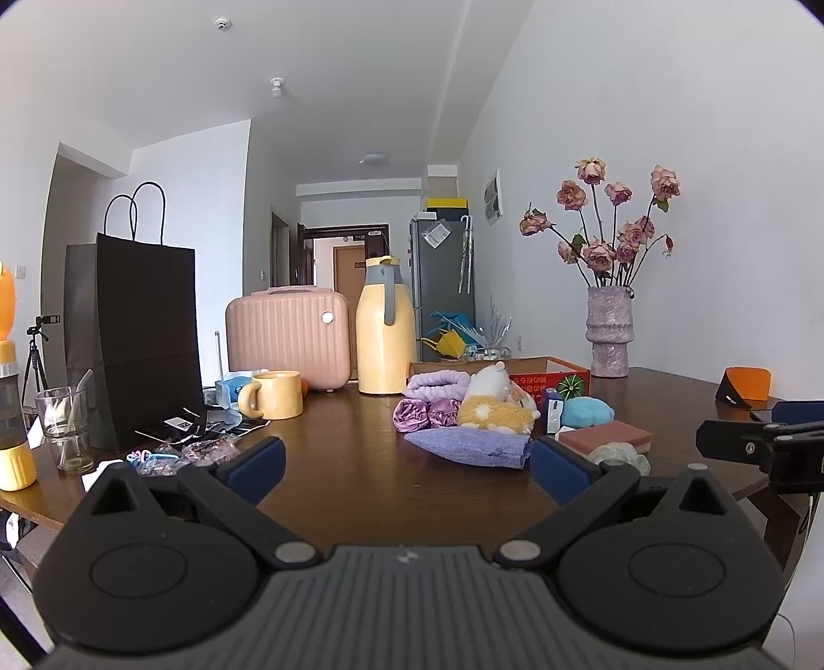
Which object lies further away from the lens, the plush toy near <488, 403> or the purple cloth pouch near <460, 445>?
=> plush toy
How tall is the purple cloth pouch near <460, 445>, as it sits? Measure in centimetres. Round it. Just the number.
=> 4
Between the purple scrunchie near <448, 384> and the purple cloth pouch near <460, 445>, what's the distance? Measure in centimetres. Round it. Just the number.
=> 17
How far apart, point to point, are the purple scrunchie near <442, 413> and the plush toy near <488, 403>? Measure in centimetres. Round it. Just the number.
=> 8
